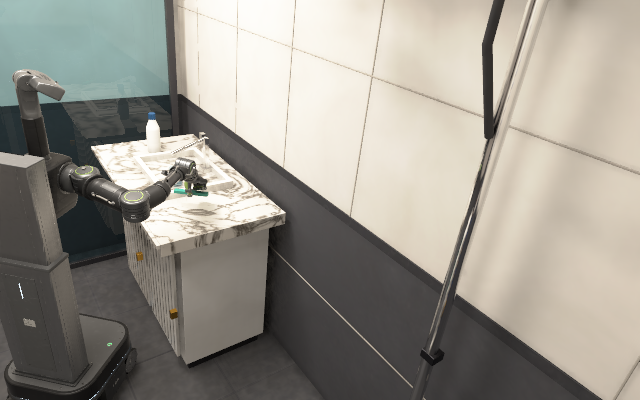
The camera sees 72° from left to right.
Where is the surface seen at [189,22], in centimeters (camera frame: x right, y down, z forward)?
(-74.8, -101.8, 254.8)

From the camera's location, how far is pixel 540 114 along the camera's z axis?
1029 millimetres

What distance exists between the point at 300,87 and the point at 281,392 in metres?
1.445

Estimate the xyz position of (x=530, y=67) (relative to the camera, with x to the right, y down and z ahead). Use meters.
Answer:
(0.486, -0.306, 1.026)

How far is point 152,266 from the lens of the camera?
2.229 meters

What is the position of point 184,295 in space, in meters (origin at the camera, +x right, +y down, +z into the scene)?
(-0.604, 0.426, 1.979)

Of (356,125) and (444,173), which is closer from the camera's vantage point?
(444,173)

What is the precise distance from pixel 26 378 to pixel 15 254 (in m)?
0.614

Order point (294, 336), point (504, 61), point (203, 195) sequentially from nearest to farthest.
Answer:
point (504, 61) → point (203, 195) → point (294, 336)

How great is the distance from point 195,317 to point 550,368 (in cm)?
150.7

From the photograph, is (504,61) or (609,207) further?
(504,61)

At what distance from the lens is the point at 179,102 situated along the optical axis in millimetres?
2906

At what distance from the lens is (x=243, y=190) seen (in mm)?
2177

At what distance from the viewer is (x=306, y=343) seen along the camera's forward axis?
2.187 m

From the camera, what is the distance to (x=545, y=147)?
103.6 centimetres

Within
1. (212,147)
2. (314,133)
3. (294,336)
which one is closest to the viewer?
(314,133)

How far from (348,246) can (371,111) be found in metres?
0.547

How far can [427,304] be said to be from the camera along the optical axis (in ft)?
4.768

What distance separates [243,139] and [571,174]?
1625 mm

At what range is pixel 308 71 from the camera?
5.648 ft

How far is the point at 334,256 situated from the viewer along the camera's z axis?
183.4 cm

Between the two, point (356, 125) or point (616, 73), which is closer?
point (616, 73)

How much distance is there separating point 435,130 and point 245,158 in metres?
1.262
